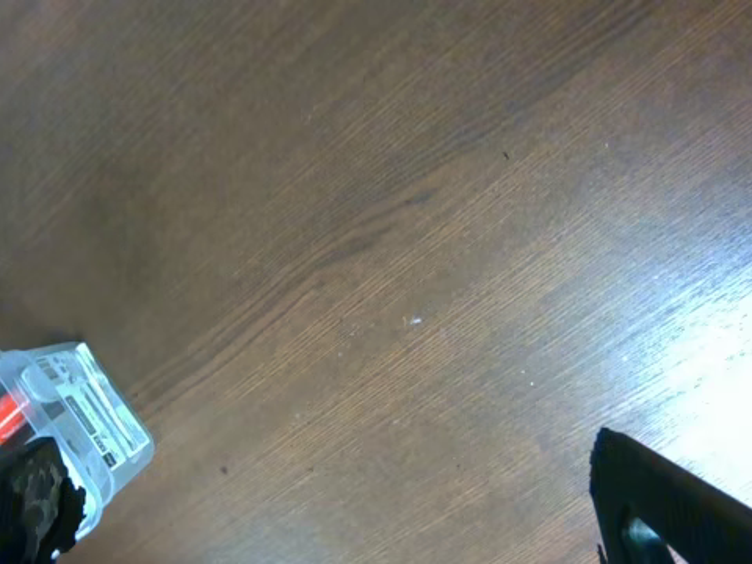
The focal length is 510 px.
sideways offset the container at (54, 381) vs gripper
[millimeters] Number only. Positive means right.
-174
how far forward must the claw go to be level with the container
[millimeters] Number only.
210
